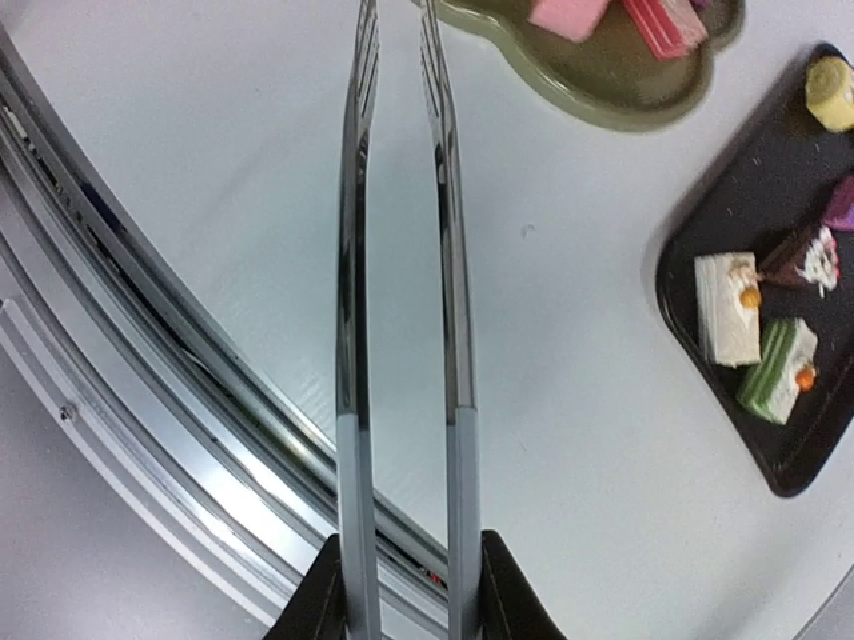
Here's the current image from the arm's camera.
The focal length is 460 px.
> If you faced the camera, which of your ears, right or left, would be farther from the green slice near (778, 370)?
Right
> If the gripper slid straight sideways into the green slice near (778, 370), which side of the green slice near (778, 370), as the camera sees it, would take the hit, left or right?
Left
